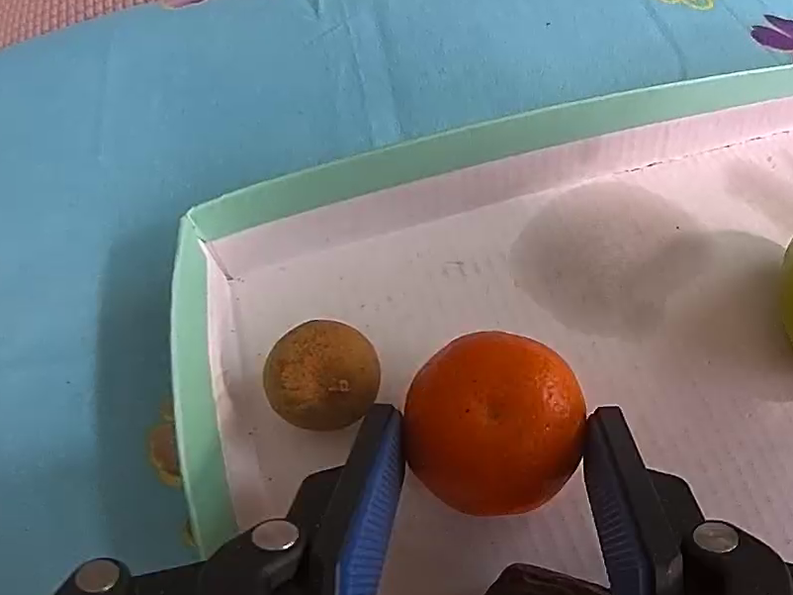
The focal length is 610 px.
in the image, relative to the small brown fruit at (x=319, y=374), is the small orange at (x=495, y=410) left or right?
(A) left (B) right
(B) right
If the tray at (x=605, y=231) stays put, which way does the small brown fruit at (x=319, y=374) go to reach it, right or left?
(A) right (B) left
(A) right
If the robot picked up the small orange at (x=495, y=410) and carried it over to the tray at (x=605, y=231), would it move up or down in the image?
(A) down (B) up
(B) up
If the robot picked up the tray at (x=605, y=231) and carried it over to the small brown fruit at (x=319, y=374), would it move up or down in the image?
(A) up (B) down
(B) down
